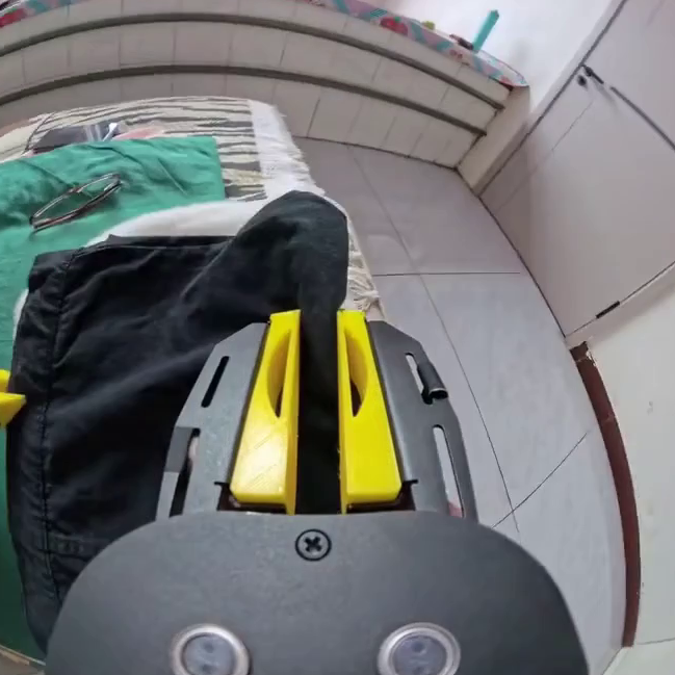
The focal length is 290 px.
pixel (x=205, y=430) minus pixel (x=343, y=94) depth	-946mm
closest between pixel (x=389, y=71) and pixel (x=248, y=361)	pixel (x=248, y=361)
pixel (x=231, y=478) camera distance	61mm
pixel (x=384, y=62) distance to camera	898mm
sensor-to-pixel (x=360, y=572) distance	42mm
